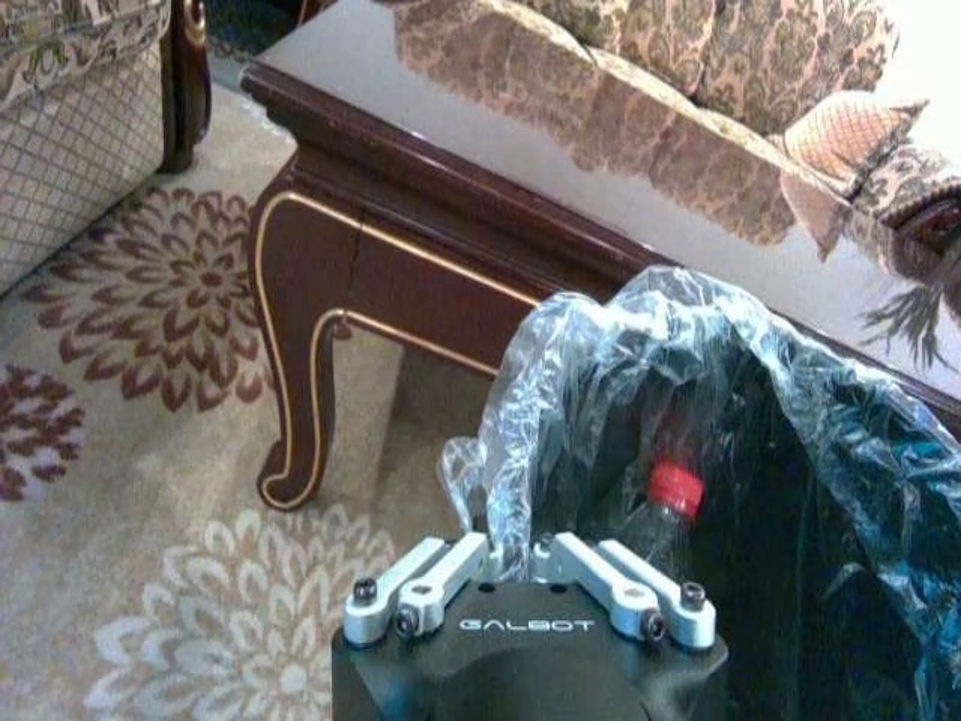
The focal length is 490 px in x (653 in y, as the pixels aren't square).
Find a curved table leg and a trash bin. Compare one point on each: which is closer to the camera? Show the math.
Curved table leg: at (305, 244), depth ≈ 55.6 cm
Trash bin: at (826, 536), depth ≈ 23.9 cm
Comparison: 23.9 < 55.6
Answer: trash bin
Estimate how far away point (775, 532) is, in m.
0.256
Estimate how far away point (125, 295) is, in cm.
90.0
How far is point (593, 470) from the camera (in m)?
0.236
